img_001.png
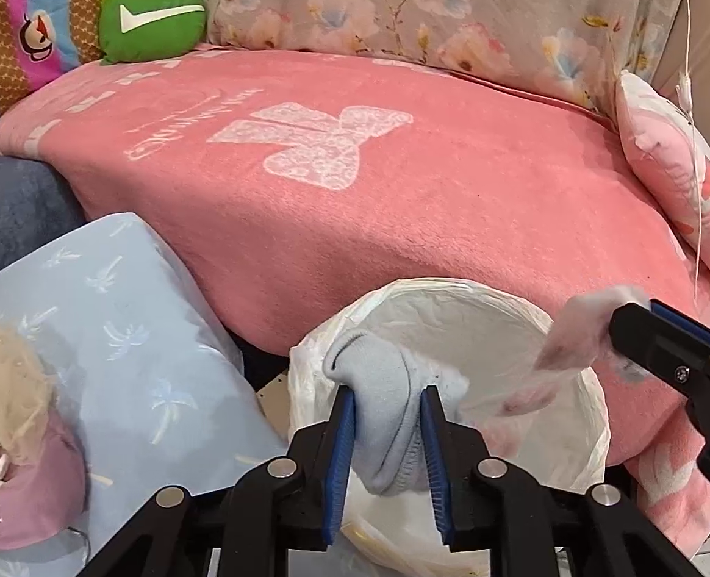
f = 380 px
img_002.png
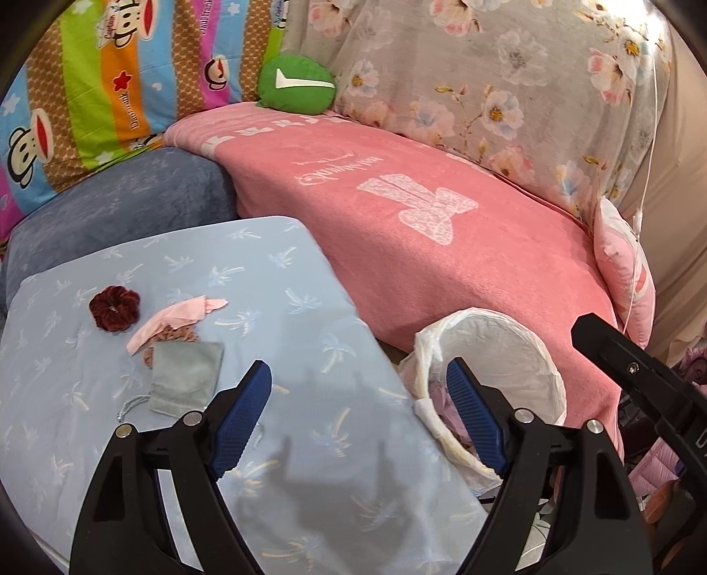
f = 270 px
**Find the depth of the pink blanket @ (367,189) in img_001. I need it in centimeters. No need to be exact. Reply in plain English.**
The pink blanket @ (367,189) in img_001 has a depth from the camera of 38 centimeters.

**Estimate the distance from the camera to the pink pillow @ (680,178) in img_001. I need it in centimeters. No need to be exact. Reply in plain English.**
As far as I can tell, the pink pillow @ (680,178) in img_001 is 40 centimeters from the camera.

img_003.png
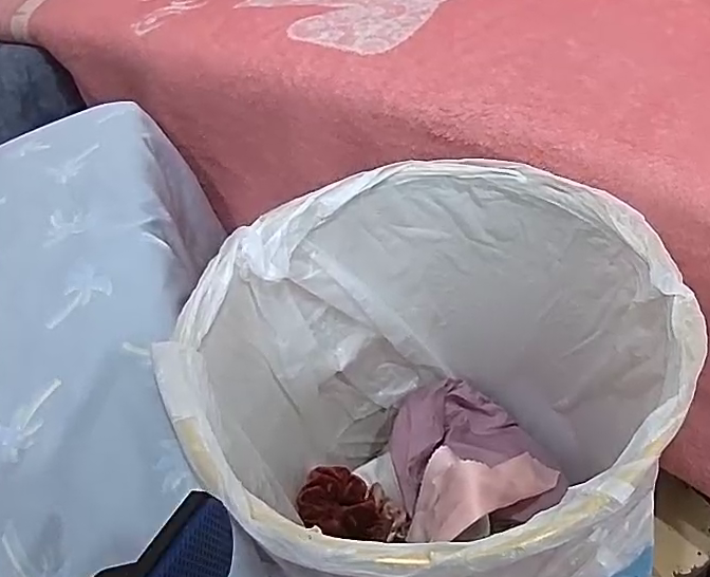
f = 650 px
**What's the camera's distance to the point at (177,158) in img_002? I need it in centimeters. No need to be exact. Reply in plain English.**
The point at (177,158) in img_002 is at a depth of 62 centimeters.

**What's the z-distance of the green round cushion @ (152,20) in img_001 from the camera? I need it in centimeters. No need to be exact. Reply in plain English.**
The distance between the lens and the green round cushion @ (152,20) in img_001 is 77 centimeters.

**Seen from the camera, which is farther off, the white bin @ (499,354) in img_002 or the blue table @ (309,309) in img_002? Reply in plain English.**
Between the white bin @ (499,354) in img_002 and the blue table @ (309,309) in img_002, the object deeper in the scene is the white bin.

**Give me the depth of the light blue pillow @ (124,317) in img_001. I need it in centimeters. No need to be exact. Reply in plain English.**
Relative to the camera, the light blue pillow @ (124,317) in img_001 sits at a depth of 29 centimeters.

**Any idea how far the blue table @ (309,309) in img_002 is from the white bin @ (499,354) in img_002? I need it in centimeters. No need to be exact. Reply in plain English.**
Measured point to point, the blue table @ (309,309) in img_002 and the white bin @ (499,354) in img_002 are 32 centimeters apart.

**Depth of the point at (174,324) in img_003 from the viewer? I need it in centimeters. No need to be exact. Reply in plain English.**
The camera's distance to the point at (174,324) in img_003 comes out to 35 centimeters.

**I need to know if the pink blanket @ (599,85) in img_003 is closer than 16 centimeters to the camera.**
no

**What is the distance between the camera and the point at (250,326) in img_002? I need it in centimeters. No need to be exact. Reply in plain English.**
The camera's distance to the point at (250,326) in img_002 comes out to 30 centimeters.

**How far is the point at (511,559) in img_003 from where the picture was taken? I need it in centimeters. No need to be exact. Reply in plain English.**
From where the picture was taken, the point at (511,559) in img_003 is about 21 centimeters away.

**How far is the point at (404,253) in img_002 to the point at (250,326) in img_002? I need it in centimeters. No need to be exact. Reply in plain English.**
The Euclidean distance from the point at (404,253) in img_002 to the point at (250,326) in img_002 measures 26 centimeters.

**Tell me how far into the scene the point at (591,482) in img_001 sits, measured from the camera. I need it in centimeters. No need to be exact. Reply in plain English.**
From the lens, the point at (591,482) in img_001 is about 20 centimeters away.

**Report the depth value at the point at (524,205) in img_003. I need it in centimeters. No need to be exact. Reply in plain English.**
The photo places the point at (524,205) in img_003 at a depth of 37 centimeters.

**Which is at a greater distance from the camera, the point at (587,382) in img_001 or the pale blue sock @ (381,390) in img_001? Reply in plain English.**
Of the point at (587,382) in img_001 and the pale blue sock @ (381,390) in img_001, the more remote from the camera is the point at (587,382) in img_001.

